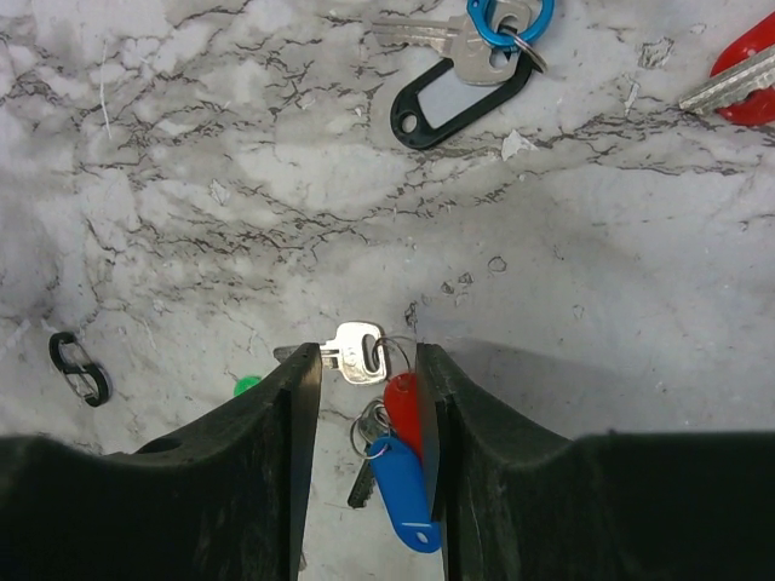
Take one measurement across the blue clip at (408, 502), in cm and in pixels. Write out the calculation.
Actual size ≈ 4.8 cm
Edge pixels: (385, 437), (427, 552)
Apparent size = √((427 - 385)² + (552 - 437)²) = 122 px
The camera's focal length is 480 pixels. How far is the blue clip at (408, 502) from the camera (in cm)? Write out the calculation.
Depth = focal length · actual size / apparent size = 480 · 4.8 / 122 = 18.9 cm
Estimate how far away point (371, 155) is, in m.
0.17
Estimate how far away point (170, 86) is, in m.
0.20
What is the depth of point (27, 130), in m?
0.25
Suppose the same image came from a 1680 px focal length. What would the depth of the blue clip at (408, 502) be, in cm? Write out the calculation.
Depth = focal length · actual size / apparent size = 1680 · 4.8 / 122 = 66.1 cm
